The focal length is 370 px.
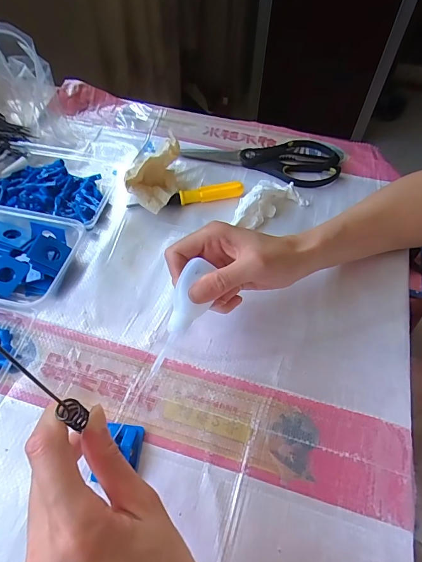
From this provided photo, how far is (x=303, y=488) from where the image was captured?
0.943ft

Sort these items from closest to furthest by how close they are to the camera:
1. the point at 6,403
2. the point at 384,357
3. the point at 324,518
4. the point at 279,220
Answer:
the point at 324,518 → the point at 6,403 → the point at 384,357 → the point at 279,220

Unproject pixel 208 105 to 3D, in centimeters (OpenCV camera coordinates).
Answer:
(-1.4, -116.8, 243.0)

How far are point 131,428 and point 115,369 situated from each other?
5.7 cm

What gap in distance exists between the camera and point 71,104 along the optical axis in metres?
0.572

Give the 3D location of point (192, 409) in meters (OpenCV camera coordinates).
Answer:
(-0.016, 0.111, 0.318)

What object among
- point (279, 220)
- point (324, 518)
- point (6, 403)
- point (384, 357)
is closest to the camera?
point (324, 518)

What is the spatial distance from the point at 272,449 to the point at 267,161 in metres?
0.367

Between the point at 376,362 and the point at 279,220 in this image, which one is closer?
the point at 376,362

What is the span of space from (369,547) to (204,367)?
7.09 inches

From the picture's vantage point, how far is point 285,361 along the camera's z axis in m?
0.348

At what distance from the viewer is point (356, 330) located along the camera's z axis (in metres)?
0.371

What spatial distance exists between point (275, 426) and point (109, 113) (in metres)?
0.520

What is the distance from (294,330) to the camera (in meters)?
0.369

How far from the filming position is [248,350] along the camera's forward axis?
356 millimetres

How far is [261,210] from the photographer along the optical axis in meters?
0.446

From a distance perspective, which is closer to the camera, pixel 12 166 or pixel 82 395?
pixel 82 395

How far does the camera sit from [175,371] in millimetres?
339

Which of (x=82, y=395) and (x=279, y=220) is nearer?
(x=82, y=395)

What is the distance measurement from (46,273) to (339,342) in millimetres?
304

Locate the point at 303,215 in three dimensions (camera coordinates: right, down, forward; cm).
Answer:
(11.7, -8.3, 46.4)

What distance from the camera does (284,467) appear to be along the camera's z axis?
0.970 ft

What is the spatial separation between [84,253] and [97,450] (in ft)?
0.880
